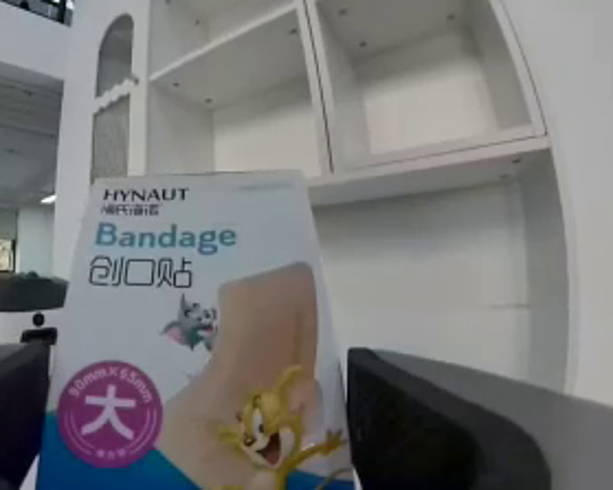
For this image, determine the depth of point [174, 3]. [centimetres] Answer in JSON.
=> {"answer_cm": 73.0}
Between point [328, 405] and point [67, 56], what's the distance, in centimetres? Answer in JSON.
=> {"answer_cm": 255.6}
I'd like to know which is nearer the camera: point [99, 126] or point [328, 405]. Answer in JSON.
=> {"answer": "point [328, 405]"}
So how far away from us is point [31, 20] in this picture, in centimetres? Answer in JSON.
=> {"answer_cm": 134.9}
